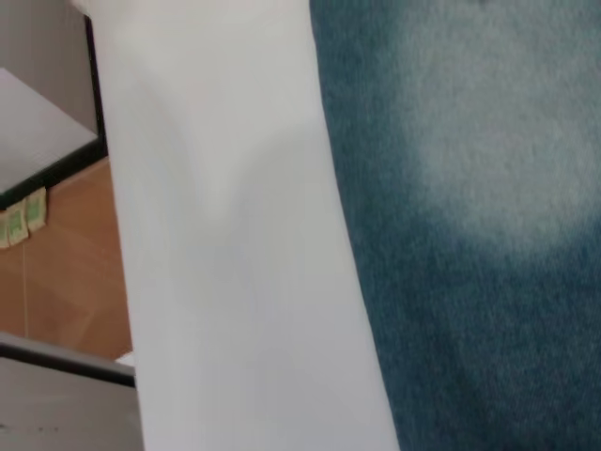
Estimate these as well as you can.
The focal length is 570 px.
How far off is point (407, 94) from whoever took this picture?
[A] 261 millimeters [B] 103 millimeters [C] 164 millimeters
A

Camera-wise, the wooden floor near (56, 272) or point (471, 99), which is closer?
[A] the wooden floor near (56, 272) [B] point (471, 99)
B

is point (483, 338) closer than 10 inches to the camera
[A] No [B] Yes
B

